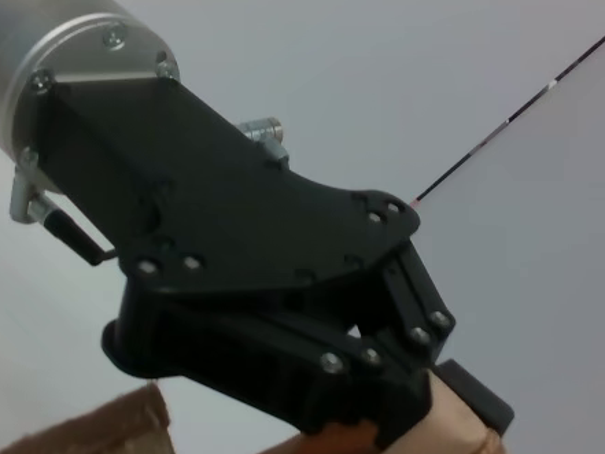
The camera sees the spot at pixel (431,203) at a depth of 788 mm.
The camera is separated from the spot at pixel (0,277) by 500 mm.
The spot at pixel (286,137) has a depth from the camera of 765 mm.
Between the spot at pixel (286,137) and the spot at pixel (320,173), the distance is 50 mm.
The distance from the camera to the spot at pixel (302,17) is 702 mm.
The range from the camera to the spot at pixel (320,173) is 788 mm.
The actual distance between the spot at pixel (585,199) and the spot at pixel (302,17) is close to 270 mm.
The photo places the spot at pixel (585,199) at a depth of 636 mm.
